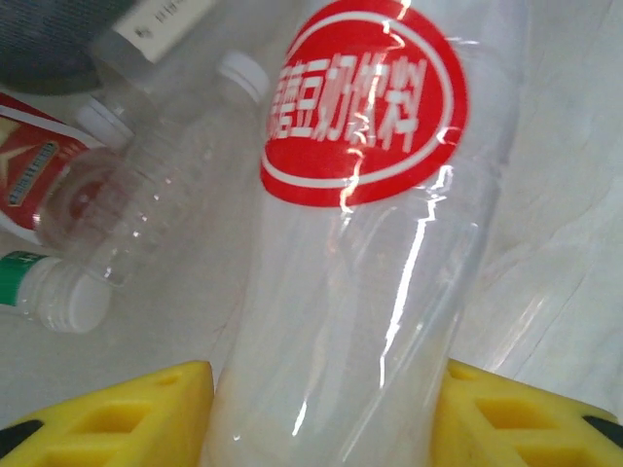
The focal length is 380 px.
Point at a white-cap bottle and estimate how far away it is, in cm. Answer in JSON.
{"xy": [46, 289], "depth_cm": 20.0}
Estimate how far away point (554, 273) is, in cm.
24.5
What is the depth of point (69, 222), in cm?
20.7
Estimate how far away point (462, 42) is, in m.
0.065
